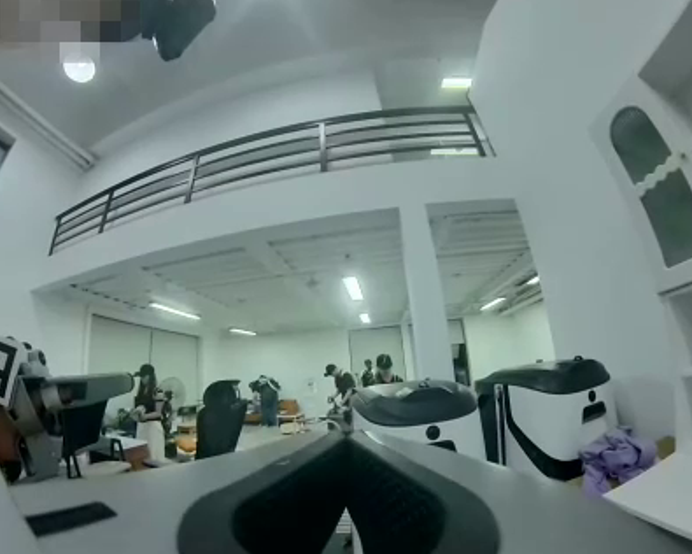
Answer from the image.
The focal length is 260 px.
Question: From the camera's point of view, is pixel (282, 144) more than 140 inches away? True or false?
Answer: False.

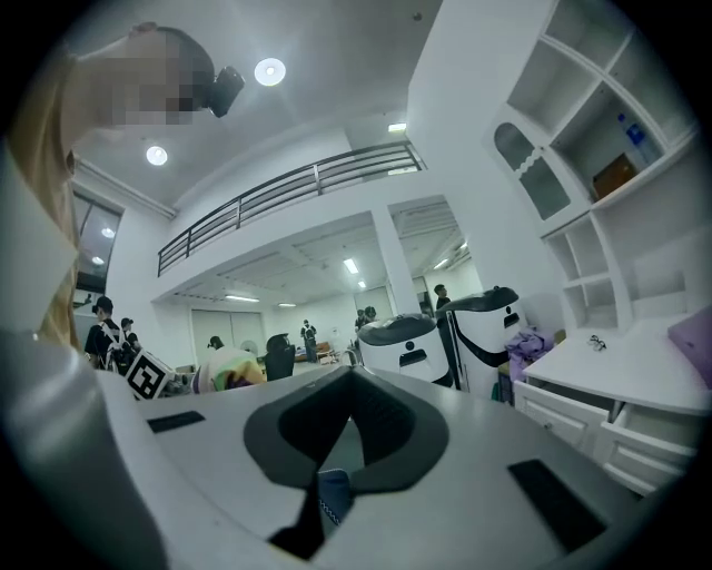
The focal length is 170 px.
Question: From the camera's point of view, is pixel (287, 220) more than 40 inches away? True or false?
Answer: True.

